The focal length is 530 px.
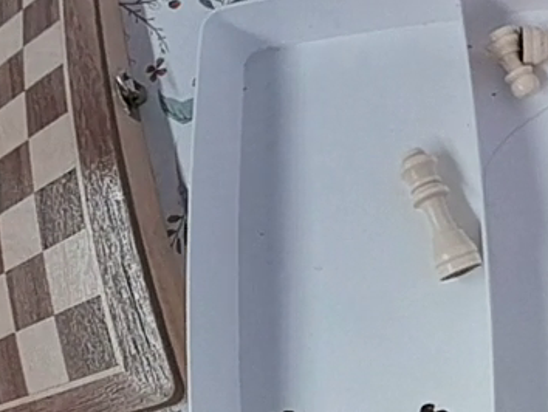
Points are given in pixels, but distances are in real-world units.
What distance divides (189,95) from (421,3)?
11.6cm

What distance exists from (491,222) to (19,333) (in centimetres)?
21.6

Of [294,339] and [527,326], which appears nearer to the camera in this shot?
[527,326]

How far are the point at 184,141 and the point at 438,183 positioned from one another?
11.8 centimetres

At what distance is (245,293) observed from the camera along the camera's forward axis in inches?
8.50

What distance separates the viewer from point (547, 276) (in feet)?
0.556

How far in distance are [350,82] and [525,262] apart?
0.102m

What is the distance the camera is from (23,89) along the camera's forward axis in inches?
10.40

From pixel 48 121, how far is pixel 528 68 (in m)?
0.222

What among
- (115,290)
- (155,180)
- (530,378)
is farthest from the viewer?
(155,180)

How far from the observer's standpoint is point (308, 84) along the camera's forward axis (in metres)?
0.222

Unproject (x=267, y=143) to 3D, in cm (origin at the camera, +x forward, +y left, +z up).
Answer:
(22.5, 0.3, 2.7)

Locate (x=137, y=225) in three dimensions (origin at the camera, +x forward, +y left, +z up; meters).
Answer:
(0.217, 0.057, -0.008)

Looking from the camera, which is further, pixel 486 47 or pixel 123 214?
pixel 123 214

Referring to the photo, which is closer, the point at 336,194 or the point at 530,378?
the point at 530,378

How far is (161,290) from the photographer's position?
0.695 feet

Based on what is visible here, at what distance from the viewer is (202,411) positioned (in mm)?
181

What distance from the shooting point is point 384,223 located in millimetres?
198

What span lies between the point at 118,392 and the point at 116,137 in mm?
110

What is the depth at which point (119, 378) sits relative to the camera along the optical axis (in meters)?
0.205

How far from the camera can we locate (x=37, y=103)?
25.6cm

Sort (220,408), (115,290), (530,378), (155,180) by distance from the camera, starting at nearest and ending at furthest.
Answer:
1. (530,378)
2. (220,408)
3. (115,290)
4. (155,180)

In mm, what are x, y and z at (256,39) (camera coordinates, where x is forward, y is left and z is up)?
(227, 9, 73)
